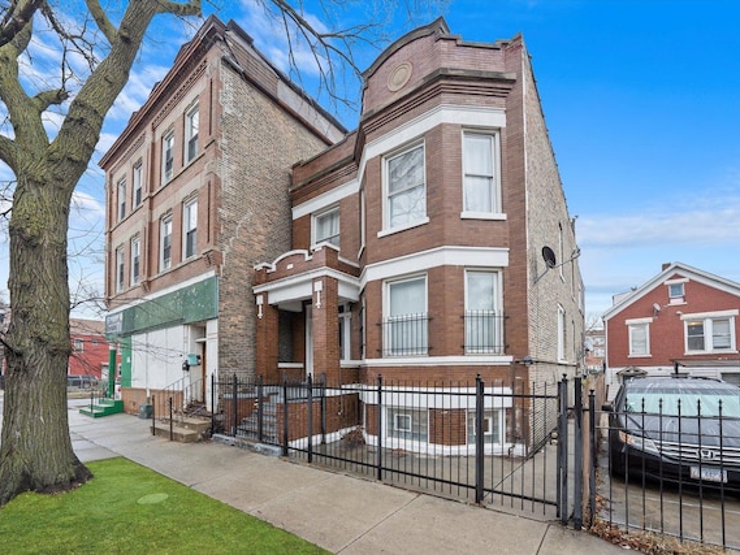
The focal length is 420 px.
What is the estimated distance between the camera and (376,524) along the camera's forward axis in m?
5.11

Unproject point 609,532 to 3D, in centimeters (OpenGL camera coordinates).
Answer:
(266, -284, -473)

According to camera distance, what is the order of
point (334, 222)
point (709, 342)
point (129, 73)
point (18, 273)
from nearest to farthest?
point (18, 273)
point (129, 73)
point (334, 222)
point (709, 342)

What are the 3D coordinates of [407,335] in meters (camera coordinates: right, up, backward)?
(0.88, -1.38, -9.88)

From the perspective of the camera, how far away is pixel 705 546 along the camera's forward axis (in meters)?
4.35

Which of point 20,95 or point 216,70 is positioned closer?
point 20,95

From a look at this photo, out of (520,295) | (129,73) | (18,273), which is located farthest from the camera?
(520,295)

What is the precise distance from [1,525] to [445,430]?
7.11 meters

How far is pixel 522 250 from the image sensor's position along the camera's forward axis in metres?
9.33

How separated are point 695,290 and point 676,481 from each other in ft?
81.6

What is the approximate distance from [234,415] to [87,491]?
13.4 feet

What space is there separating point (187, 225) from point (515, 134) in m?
10.5

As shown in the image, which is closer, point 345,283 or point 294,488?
point 294,488

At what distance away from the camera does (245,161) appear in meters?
13.3

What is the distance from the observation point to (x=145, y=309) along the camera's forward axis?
1450cm

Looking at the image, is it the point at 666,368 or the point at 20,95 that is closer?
the point at 20,95

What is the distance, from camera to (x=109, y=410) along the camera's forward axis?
16.4 m

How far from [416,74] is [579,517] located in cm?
944

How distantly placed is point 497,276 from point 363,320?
3.74 metres

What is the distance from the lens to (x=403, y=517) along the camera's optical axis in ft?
17.4

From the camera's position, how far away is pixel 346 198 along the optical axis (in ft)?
42.9

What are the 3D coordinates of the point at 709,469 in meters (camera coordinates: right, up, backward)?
(4.52, -2.56, -5.69)

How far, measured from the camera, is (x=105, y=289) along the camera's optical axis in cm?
1984
